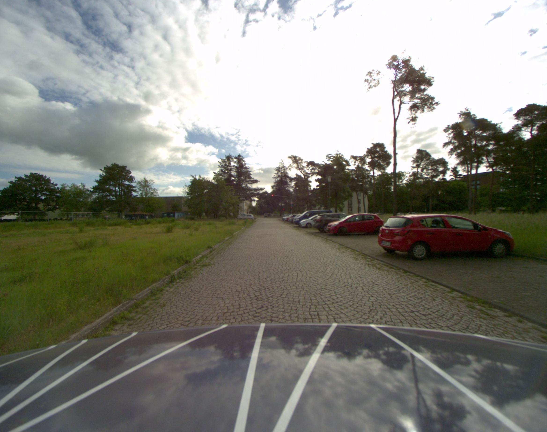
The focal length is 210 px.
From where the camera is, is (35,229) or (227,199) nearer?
(35,229)

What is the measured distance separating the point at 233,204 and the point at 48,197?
69418 millimetres

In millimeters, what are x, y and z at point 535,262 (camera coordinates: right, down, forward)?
(7936, 1413, 6874)

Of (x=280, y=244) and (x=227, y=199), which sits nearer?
(x=280, y=244)

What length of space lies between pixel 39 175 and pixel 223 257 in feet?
335

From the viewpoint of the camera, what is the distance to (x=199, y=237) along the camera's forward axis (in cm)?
1362

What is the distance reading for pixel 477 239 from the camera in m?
7.05

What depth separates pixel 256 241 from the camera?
12.9 meters

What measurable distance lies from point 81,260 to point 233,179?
192 feet

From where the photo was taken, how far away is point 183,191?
4623 cm

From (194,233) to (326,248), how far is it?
447 inches

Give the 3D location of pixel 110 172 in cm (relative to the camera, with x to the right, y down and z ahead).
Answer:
(-5136, -1381, 6447)

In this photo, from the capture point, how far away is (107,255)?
8350 millimetres

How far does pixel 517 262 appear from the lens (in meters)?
7.17

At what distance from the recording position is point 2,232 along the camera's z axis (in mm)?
16629

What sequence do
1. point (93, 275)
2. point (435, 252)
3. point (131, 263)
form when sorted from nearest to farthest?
point (93, 275) → point (131, 263) → point (435, 252)

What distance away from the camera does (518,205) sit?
81412mm

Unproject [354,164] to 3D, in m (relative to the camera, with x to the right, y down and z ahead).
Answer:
(28.10, -17.84, 76.02)

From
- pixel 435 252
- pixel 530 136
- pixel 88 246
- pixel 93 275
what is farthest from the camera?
pixel 530 136

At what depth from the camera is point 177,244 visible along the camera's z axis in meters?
10.5

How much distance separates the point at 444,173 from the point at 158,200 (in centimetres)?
9115

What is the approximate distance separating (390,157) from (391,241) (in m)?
48.9

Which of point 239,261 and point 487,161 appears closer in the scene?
point 239,261
